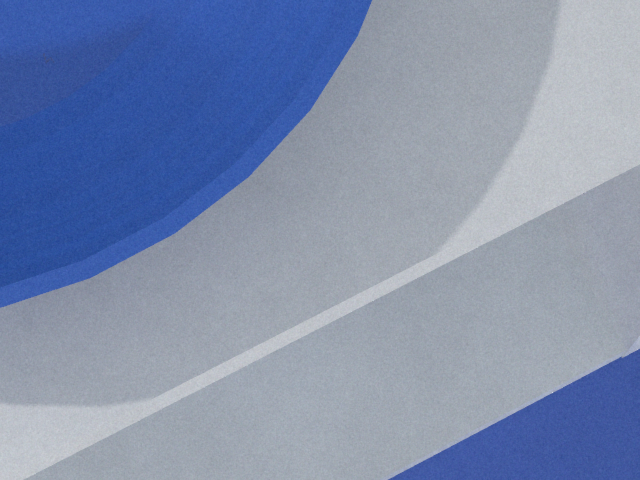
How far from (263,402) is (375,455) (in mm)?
38

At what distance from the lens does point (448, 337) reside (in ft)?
1.804

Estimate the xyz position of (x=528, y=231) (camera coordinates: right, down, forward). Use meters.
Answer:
(0.066, -0.003, 0.559)

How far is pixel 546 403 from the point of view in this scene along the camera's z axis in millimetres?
555

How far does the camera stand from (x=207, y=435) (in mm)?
542

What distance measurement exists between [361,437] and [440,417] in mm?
25

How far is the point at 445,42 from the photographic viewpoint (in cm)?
29.7

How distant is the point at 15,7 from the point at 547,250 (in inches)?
11.57

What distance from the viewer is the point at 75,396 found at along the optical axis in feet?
0.920

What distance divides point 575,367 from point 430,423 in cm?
4.9

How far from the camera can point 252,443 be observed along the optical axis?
0.541 meters

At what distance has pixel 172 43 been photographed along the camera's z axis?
11.38 inches

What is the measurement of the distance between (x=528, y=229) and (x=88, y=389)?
0.980 feet

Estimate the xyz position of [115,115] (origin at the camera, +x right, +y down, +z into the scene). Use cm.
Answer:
(-3.3, -2.0, 28.4)

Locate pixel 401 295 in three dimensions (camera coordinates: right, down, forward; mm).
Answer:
(26, 18, 554)

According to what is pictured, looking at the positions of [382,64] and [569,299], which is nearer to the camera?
[382,64]

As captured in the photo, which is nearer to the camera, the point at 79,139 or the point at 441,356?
the point at 79,139

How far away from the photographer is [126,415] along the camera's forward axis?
11.10 inches

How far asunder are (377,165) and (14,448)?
0.075 metres

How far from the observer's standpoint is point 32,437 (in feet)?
0.914
